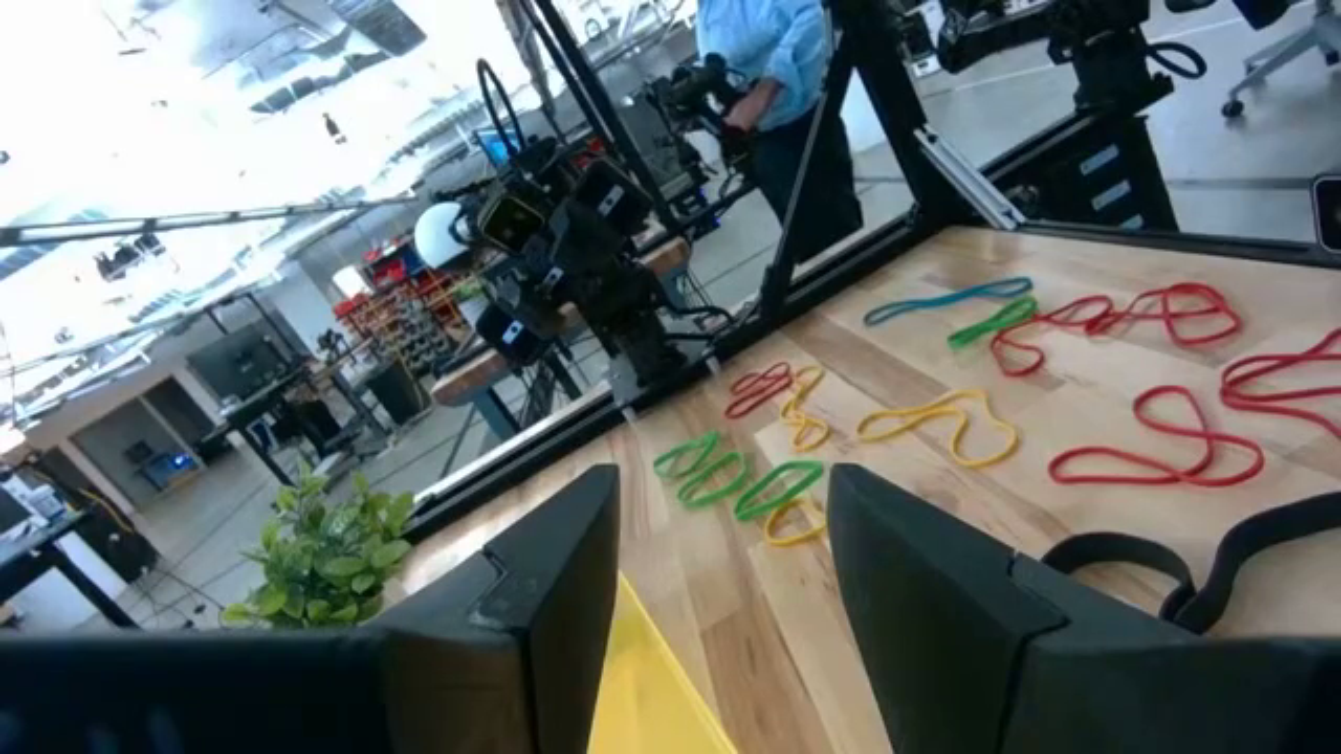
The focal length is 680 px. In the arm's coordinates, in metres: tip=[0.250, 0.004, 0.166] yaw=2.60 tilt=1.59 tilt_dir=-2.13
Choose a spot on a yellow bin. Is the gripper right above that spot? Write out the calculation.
Yellow bin: at (654, 715)
Going straight down, the gripper lands: below the picture
Error right in the picture ≈ -0.130 m
Error up in the picture ≈ 0.180 m
Picture right, in the arm's axes = (cos(yaw), sin(yaw)) = (cos(2.60), sin(2.60)) = (-0.857, 0.516)
Picture up, in the arm's axes = (-sin(yaw), cos(yaw)) = (-0.516, -0.857)
Move = error right × picture right + error up × picture up = -0.130 × (-0.857, 0.516) + 0.180 × (-0.516, -0.857) = (0.019, -0.221) m
Goal = tip + move = (0.250, 0.004) + (0.019, -0.221) = (0.269, -0.217) m
Length of the move = √(0.019² + (-0.221)²) = 0.222 m
Lined up (within 0.02 m)? 0.222 ≥ 0.02, so no
